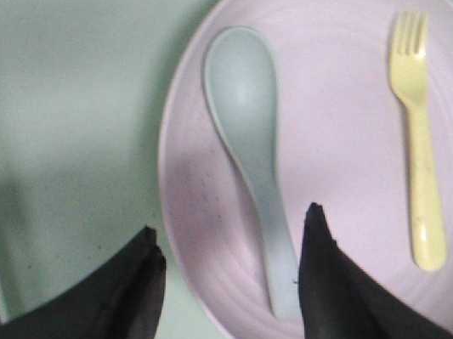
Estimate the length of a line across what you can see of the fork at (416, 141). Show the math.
Real size ≈ 15.8 cm
Edges: (405, 12), (427, 269)
Size in the image = √((427 − 405)² + (269 − 12)²) = 258 px
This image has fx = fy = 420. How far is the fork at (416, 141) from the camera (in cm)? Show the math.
Depth = focal length × real size / size in the image = 420 × 15.8 / 258 = 25.7 cm
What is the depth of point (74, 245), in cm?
17.8
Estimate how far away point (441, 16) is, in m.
0.251
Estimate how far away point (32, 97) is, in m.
0.171
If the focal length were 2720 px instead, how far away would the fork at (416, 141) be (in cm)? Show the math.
Depth = focal length × real size / size in the image = 2720 × 15.8 / 258 = 166.6 cm
